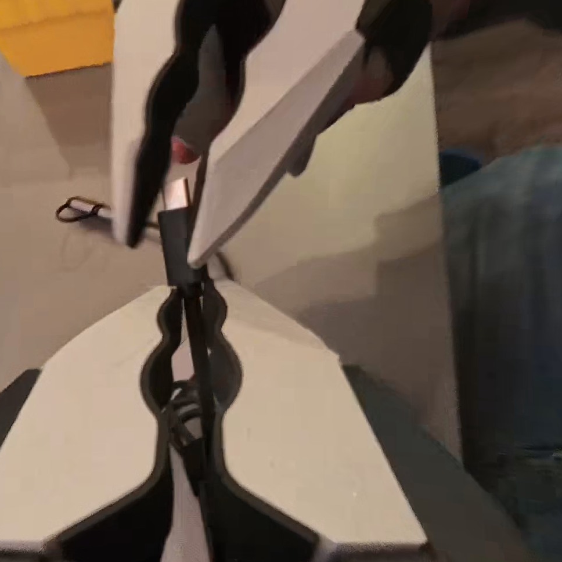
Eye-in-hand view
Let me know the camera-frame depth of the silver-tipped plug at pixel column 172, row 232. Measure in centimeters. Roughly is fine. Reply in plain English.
The camera sees the silver-tipped plug at pixel column 172, row 232 at a depth of 12 centimeters.
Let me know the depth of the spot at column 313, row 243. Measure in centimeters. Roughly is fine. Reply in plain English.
The camera sees the spot at column 313, row 243 at a depth of 31 centimeters.
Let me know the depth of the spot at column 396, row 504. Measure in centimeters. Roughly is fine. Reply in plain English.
The camera sees the spot at column 396, row 504 at a depth of 7 centimeters.
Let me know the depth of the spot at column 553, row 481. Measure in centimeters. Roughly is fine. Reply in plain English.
The camera sees the spot at column 553, row 481 at a depth of 27 centimeters.
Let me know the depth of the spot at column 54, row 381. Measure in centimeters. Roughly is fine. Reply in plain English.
The camera sees the spot at column 54, row 381 at a depth of 8 centimeters.
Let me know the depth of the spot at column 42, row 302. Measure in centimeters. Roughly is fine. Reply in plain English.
The camera sees the spot at column 42, row 302 at a depth of 31 centimeters.
